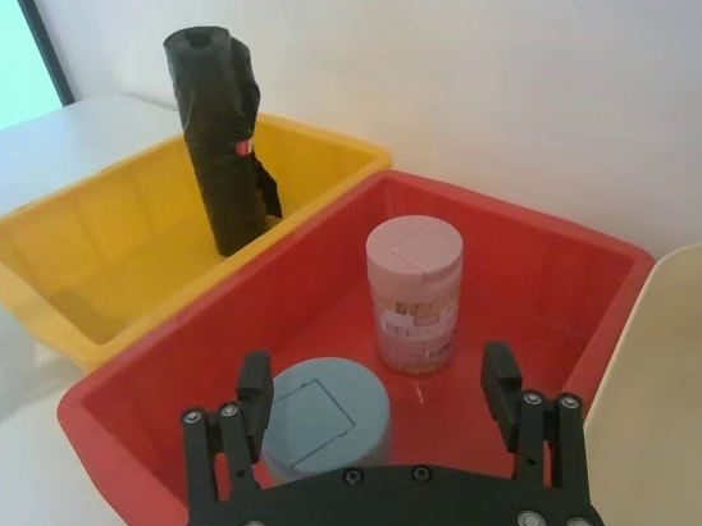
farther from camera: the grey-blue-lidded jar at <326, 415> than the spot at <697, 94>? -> nope
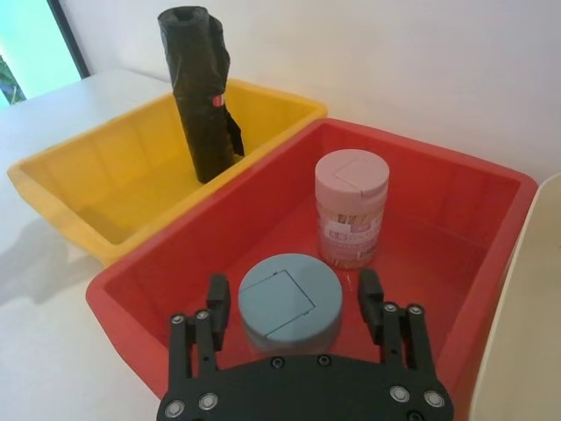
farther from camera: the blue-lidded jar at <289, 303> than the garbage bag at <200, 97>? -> nope
